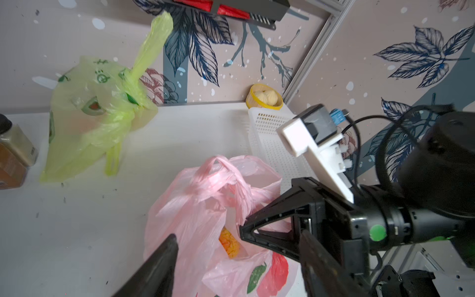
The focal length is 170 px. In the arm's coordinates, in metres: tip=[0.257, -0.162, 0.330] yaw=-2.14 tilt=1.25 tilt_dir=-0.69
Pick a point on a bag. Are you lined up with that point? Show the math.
Bag: at (101, 104)
Going straight down, the gripper lands at: (178, 292)
Offset right in the image ≈ -0.214 m
Offset up in the image ≈ 0.241 m
Image right, in the arm's axes = (cos(yaw), sin(yaw)) = (cos(-2.14), sin(-2.14)) = (-0.539, -0.842)
Image up, in the arm's axes = (-sin(yaw), cos(yaw)) = (0.842, -0.539)
Move = offset right · image right + offset up · image up = -0.214 · (-0.539, -0.842) + 0.241 · (0.842, -0.539) = (0.318, 0.050) m
Goal = tip + move = (0.257, -0.162) + (0.318, 0.050) = (0.575, -0.112) m
Distance to move = √(0.318² + 0.050²) = 0.322 m
Lined up (within 0.02 m)? 0.322 ≥ 0.02, so no
